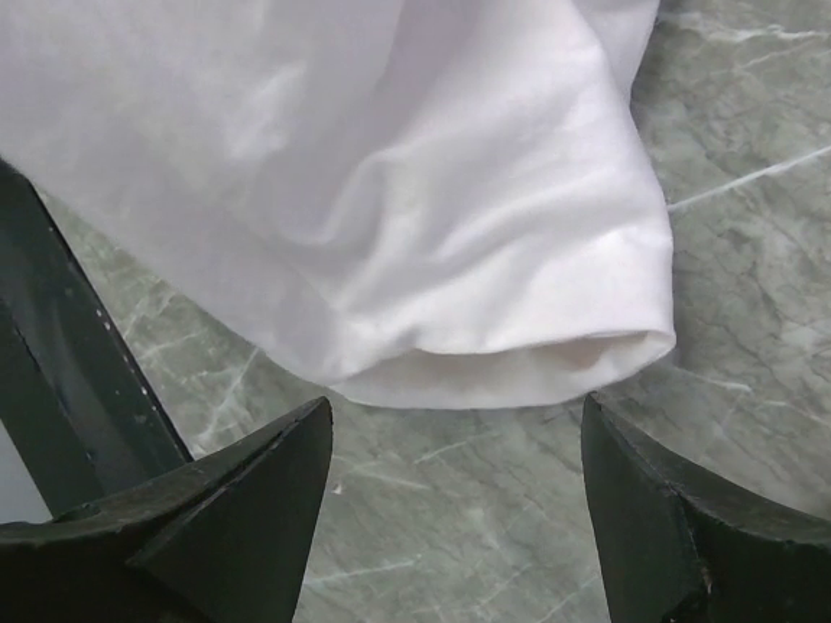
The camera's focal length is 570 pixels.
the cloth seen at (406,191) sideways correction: left: 1.5 cm
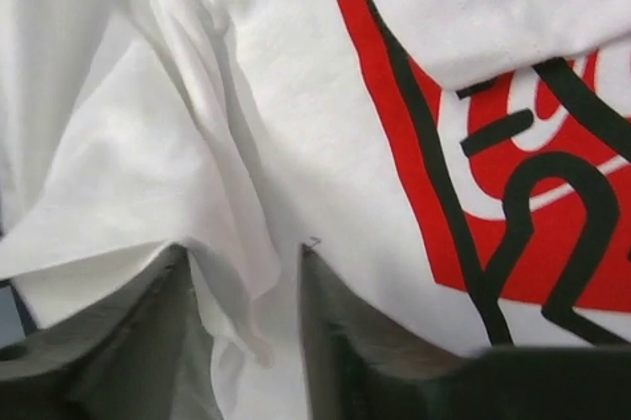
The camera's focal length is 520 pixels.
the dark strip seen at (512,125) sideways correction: right: 7.9 cm
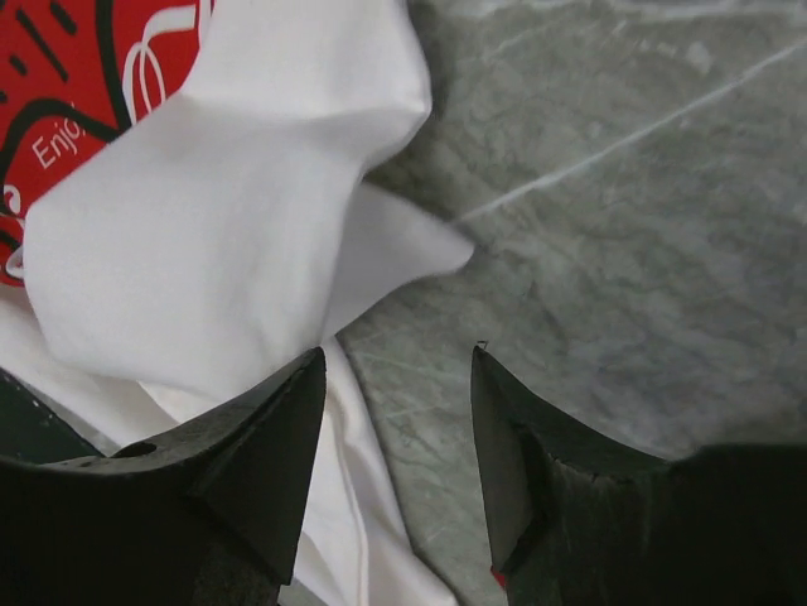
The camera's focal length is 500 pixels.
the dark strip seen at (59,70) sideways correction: left: 15.1 cm
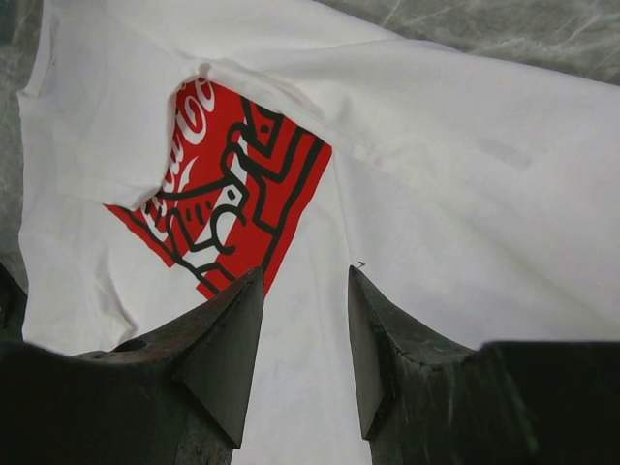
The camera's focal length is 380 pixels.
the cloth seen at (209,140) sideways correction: left: 8.9 cm
